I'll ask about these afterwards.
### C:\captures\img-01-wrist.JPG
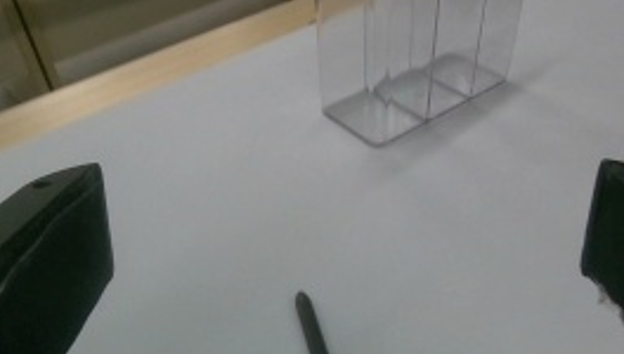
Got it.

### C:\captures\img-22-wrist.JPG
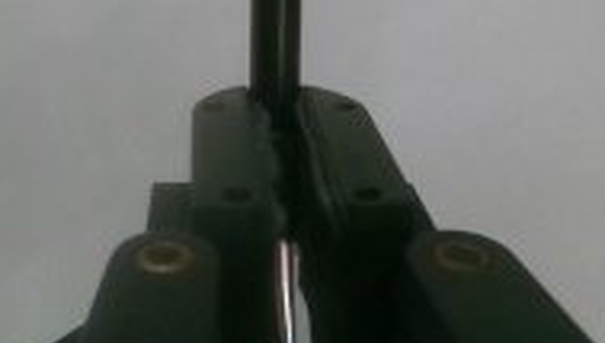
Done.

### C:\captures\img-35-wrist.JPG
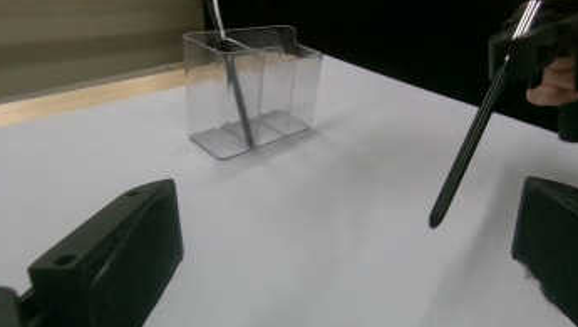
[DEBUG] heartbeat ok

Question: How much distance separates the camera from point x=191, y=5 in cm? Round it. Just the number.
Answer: 159

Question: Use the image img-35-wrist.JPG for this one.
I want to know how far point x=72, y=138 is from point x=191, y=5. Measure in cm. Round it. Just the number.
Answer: 142

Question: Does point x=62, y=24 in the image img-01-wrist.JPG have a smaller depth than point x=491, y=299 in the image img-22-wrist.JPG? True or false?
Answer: False.

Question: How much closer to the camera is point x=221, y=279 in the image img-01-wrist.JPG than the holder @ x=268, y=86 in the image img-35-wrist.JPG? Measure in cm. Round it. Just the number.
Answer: 9

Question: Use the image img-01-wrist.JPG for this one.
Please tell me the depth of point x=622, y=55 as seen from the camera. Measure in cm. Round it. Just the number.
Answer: 38

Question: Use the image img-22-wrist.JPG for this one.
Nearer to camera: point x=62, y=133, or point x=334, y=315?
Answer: point x=334, y=315

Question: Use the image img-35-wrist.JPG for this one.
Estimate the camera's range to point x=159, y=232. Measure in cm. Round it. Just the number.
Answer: 8

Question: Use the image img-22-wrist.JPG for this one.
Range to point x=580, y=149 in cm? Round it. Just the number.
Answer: 18

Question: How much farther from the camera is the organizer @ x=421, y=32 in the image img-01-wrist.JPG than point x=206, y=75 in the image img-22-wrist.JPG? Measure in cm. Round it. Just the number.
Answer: 12

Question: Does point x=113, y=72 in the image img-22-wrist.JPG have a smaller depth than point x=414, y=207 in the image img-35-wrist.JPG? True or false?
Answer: True.

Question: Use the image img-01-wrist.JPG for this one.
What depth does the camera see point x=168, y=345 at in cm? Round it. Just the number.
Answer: 22

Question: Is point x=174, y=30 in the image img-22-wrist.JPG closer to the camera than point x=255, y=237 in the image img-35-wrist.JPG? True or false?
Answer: True.

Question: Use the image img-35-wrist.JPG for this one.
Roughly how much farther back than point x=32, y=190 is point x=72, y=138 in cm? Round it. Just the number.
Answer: 7

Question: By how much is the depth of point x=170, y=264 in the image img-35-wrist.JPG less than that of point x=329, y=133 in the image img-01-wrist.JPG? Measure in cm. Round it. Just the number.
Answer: 24

